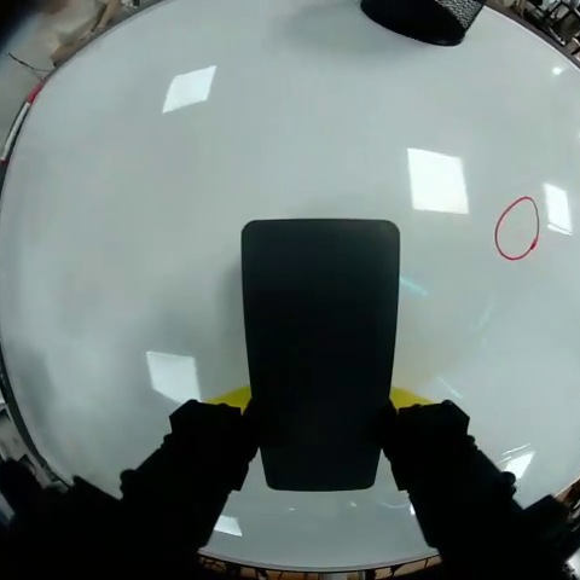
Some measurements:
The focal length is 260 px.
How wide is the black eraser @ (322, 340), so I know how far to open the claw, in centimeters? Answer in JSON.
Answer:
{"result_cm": 4.9}
